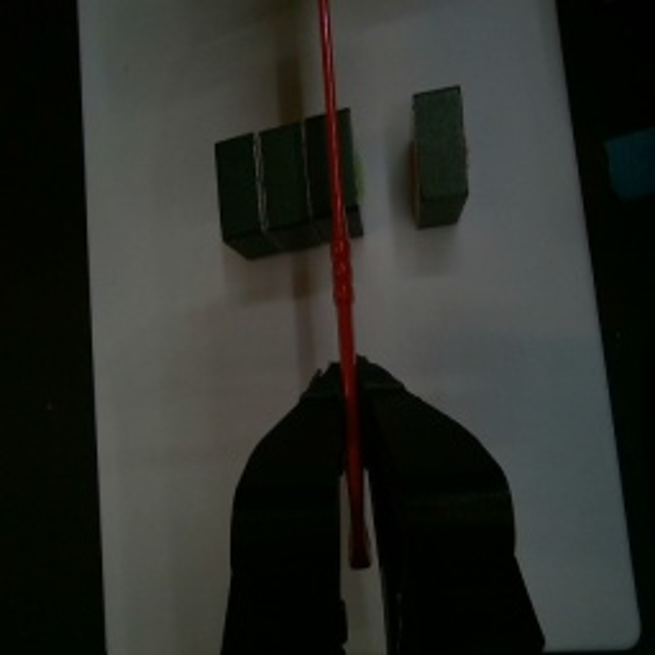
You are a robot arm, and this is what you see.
The picture puts the surface at (88, 420) at a depth of 0.23 metres.
A string stretched from the surface at (359, 29) to the surface at (88, 420) would measure 0.23 metres.
The surface at (359, 29) is at a depth of 0.22 metres.
Taking depth into account, the surface at (175, 254) and the surface at (559, 198) are 0.20 metres apart.
The estimated depth of the surface at (533, 180) from the camera is 0.20 metres.
Relative to the camera, the surface at (111, 518) sits at a depth of 0.22 metres.
The distance from the camera to the surface at (528, 172) comes out to 0.20 metres.
The distance between the lens and the surface at (175, 254) is 0.23 metres.
